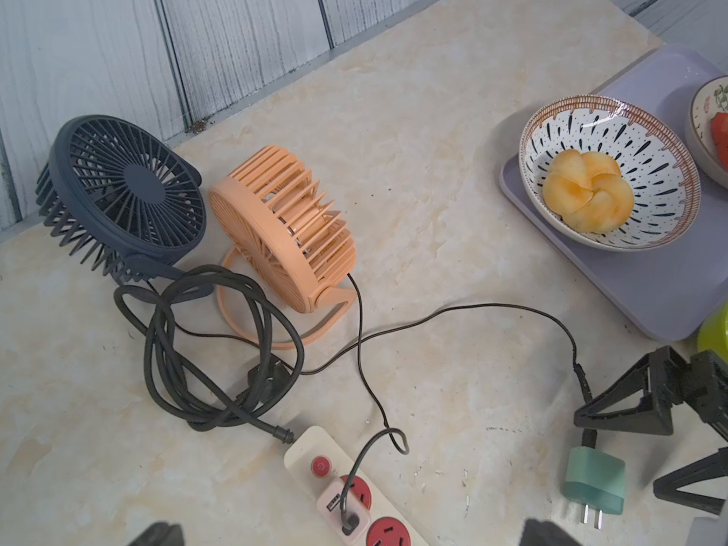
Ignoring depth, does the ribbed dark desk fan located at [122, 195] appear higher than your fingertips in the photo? Yes
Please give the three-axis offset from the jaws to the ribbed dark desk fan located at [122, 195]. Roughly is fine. Left by 18 centimetres, up by 4 centimetres, forward by 25 centimetres
